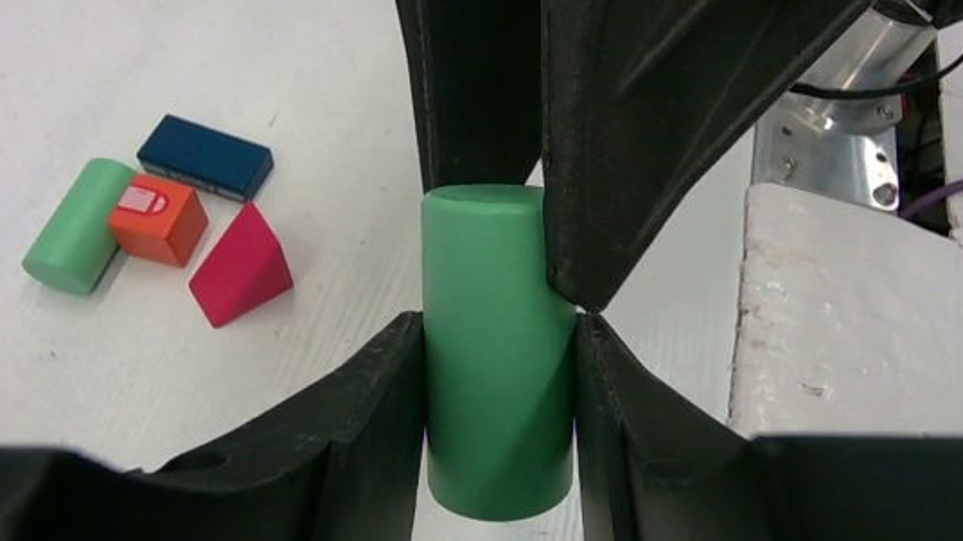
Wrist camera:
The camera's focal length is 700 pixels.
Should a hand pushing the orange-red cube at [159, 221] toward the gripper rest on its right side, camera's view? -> no
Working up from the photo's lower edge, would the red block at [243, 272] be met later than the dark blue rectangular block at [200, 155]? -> no
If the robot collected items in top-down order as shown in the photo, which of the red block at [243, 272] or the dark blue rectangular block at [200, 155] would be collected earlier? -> the dark blue rectangular block
